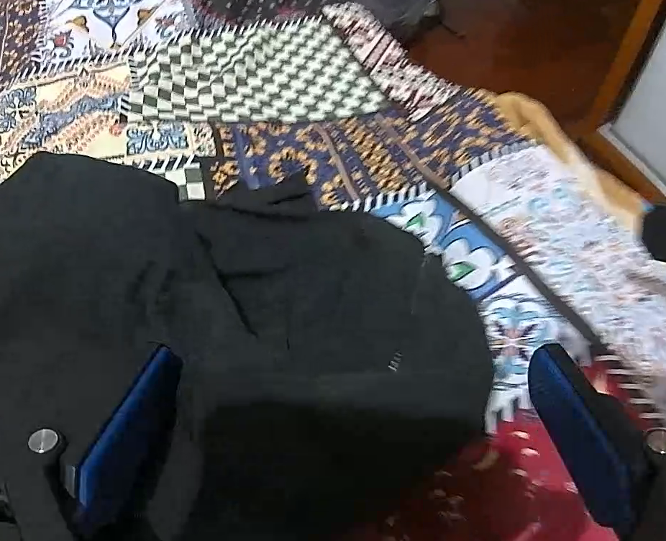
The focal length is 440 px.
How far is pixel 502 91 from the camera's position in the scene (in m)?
1.24

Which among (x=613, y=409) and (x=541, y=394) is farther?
(x=541, y=394)

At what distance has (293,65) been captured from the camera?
454mm

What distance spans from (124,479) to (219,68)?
17.29 inches

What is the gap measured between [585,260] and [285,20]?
0.46 m

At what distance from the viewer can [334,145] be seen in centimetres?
37.2

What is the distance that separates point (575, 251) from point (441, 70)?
1212 millimetres

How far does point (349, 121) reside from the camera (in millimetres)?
406

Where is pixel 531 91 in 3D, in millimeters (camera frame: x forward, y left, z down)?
(1266, -653, -580)

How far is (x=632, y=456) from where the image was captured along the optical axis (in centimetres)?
6.2

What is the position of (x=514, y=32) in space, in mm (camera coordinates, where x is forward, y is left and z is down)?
(1494, -734, -953)

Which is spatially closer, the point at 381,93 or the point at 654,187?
the point at 381,93

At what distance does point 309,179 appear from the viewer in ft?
1.15

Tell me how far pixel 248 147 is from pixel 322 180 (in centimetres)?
6.7

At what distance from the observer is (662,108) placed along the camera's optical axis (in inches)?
33.68

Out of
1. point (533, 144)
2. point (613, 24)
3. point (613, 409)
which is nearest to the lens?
point (613, 409)

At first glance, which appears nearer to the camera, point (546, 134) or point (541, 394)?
point (541, 394)

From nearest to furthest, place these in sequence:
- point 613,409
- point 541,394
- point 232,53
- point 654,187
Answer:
point 613,409 < point 541,394 < point 232,53 < point 654,187

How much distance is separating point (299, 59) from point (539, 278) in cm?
36.6

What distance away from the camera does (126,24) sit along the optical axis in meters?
0.43

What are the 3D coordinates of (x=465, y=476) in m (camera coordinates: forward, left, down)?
(0.184, -0.060, 0.097)

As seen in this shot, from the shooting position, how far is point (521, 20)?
5.147 feet

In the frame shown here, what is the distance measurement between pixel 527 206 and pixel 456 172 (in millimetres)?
68
